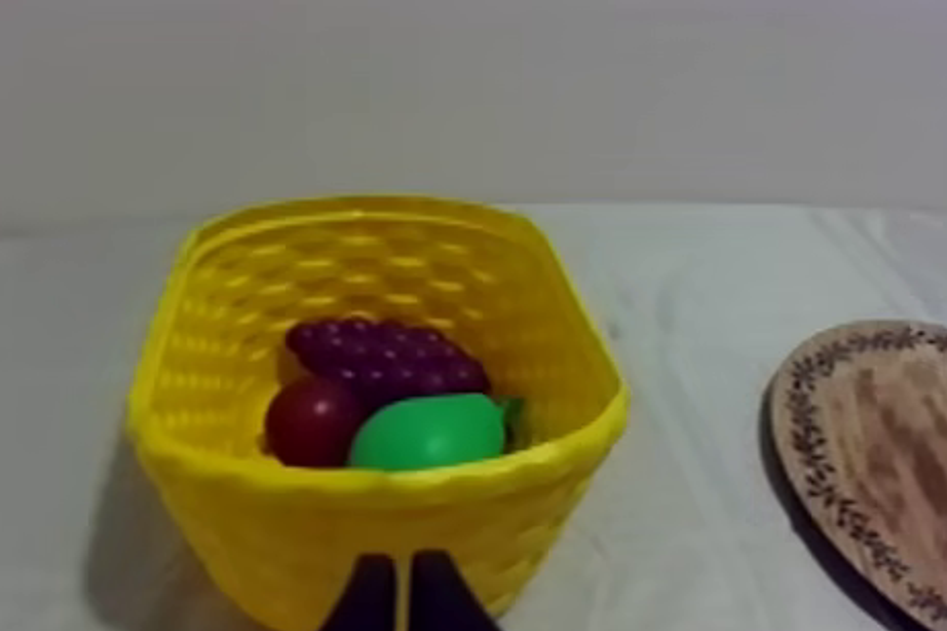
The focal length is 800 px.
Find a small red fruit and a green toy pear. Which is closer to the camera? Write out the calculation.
Small red fruit: at (309, 418), depth ≈ 38.1 cm
Green toy pear: at (426, 432), depth ≈ 34.6 cm
Comparison: 34.6 < 38.1
Closer to the camera: green toy pear
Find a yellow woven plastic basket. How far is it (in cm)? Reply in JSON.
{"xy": [372, 525], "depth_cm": 26.7}
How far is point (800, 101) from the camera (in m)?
0.652
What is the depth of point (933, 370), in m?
0.462
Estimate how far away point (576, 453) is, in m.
0.278
